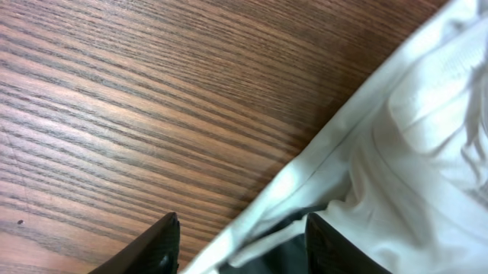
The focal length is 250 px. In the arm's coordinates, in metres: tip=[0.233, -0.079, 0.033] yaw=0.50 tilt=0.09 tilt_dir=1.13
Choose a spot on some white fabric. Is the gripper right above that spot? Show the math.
White fabric: pixel (392, 163)
Spot straight below the gripper: (237, 164)
Gap right in the picture: about 0.087 m
Gap up in the picture: about 0.001 m
Picture right, in the arm's axes = (cos(yaw), sin(yaw)) = (cos(0.50), sin(0.50)) = (0.878, 0.479)
Picture up, in the arm's axes = (-sin(yaw), cos(yaw)) = (-0.479, 0.878)
Move = gap right * picture right + gap up * picture up = 0.087 * (0.878, 0.479) + 0.001 * (-0.479, 0.878) = (0.076, 0.043) m
Target = tip + move = (0.233, -0.079) + (0.076, 0.043) = (0.309, -0.036) m
Length of the move = sqrt(0.076^2 + 0.043^2) = 0.087 m
Lined up (within 0.02 m)? 0.087 >= 0.02, so no
